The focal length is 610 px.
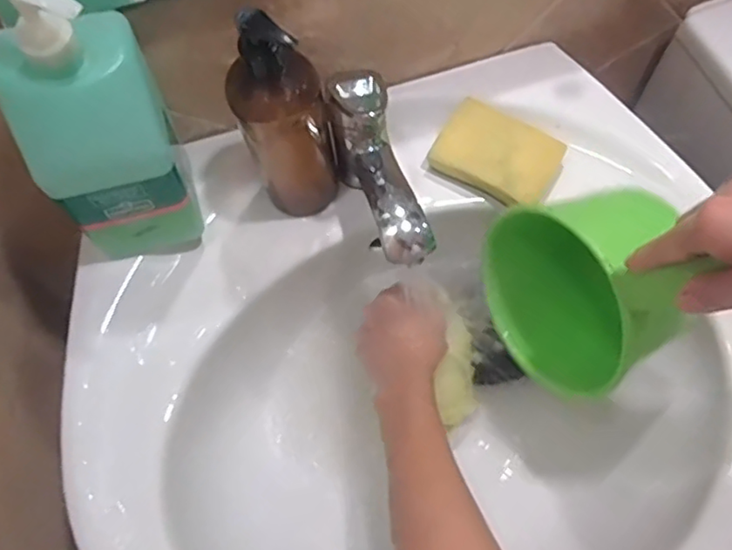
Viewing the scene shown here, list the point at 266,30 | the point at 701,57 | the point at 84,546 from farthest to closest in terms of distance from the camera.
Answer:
the point at 701,57 > the point at 84,546 > the point at 266,30

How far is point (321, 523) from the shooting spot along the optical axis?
1.758 feet

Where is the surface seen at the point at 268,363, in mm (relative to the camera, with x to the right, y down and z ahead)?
(-91, 83, 585)

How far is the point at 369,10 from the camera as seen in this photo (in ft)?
1.594

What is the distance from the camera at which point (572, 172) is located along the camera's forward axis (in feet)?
1.725

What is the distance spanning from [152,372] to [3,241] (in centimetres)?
22.4

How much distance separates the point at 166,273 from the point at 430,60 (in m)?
0.301

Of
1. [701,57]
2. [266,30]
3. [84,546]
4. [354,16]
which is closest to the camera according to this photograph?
[266,30]

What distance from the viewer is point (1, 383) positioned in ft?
1.738

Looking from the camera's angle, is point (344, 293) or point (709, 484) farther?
point (344, 293)

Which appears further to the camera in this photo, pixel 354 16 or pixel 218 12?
pixel 354 16

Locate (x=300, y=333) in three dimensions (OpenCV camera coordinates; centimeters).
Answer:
(-6.4, 5.7, 61.0)

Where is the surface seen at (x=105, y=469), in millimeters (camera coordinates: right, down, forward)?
(-185, 138, 449)

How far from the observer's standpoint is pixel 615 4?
576mm

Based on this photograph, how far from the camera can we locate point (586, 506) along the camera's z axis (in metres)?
0.496

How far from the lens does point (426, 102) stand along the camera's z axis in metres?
0.566

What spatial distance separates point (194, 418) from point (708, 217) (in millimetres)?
410

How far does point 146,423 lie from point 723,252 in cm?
41.1

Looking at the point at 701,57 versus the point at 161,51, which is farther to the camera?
the point at 701,57

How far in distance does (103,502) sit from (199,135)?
11.76 inches

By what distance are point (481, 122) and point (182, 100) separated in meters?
0.252

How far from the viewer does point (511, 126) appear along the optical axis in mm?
531

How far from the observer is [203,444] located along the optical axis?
51.2cm
